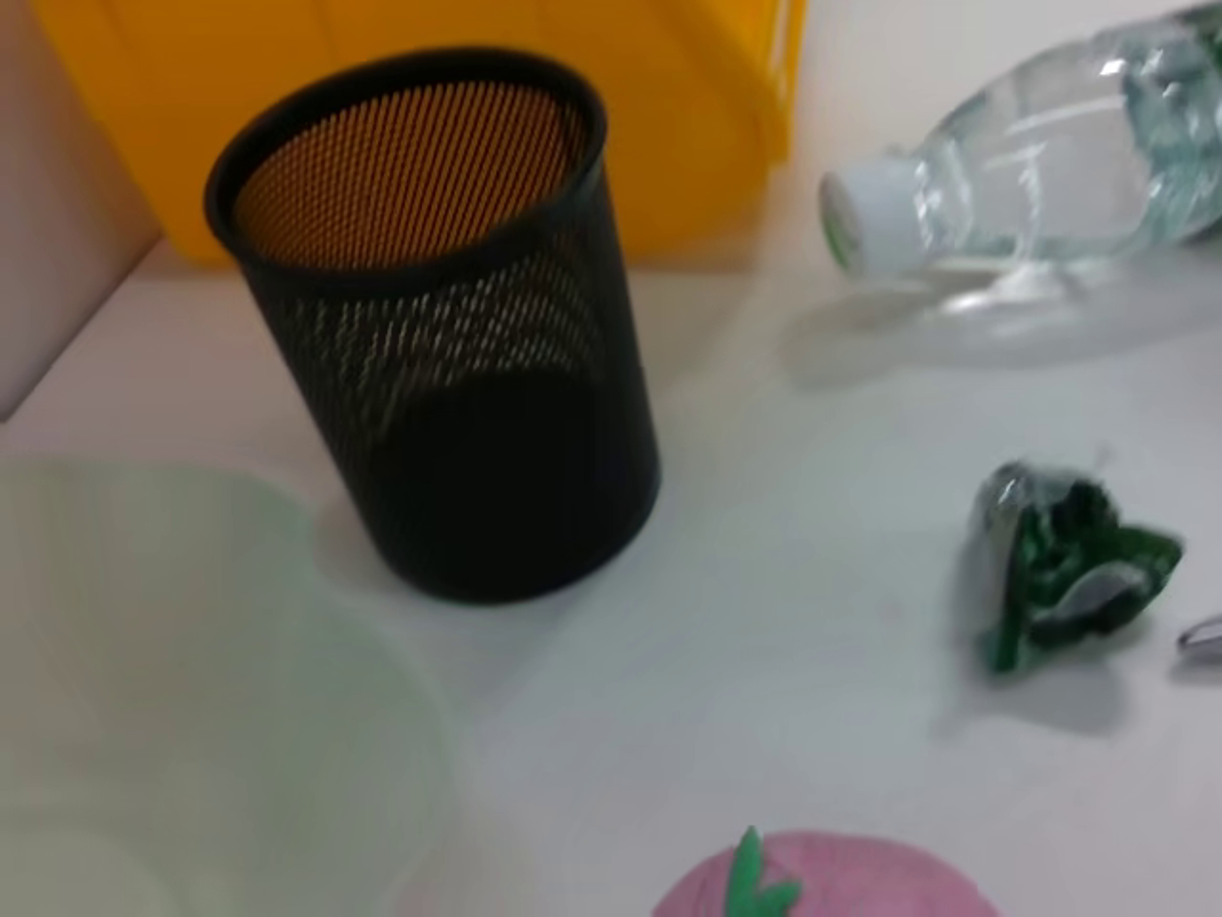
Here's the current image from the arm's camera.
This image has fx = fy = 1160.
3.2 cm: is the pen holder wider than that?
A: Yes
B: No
A
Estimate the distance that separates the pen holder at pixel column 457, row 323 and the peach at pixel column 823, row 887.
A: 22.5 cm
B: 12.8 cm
B
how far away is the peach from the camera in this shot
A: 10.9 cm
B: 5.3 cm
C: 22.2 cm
C
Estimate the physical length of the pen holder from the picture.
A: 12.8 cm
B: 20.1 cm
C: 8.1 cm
A
